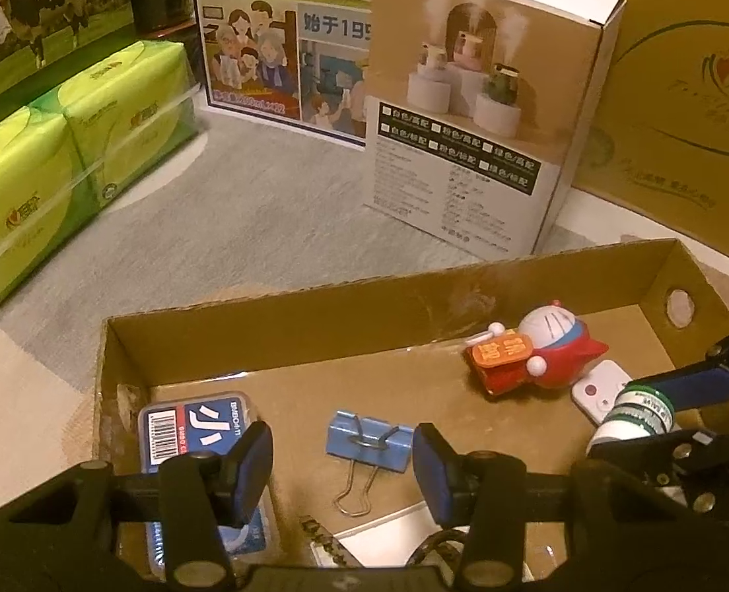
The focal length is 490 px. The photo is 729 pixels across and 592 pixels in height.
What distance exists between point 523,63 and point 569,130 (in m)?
0.044

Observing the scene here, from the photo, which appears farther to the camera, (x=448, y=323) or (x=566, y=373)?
(x=448, y=323)

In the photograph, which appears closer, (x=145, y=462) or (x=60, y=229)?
(x=145, y=462)

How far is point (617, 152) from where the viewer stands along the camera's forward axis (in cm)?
36.2

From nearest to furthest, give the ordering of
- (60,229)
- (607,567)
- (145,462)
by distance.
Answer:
(607,567)
(145,462)
(60,229)

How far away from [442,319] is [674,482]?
0.157 metres

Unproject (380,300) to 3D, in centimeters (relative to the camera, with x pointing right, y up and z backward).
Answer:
(0.8, -0.2, -24.3)

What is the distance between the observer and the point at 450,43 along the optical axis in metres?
0.244

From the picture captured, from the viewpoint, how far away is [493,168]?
0.931ft

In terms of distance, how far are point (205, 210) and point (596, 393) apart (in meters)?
0.299

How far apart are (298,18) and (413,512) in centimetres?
36.7

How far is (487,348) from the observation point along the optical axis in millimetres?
244

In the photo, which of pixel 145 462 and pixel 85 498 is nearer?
pixel 85 498

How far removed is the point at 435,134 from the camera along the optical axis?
0.291 m

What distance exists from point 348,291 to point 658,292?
0.215 metres

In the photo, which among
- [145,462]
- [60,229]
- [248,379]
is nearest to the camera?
[145,462]

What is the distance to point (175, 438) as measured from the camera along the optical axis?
203 millimetres

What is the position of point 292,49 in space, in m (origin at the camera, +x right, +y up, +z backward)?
(-0.059, 0.211, -0.381)

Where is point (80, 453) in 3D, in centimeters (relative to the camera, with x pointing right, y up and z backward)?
(-15.4, -8.5, -22.6)

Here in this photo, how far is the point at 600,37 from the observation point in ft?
0.648

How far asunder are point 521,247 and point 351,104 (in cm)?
19.2

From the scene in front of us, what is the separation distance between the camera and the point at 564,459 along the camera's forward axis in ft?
0.787

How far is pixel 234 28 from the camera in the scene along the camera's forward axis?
386 mm
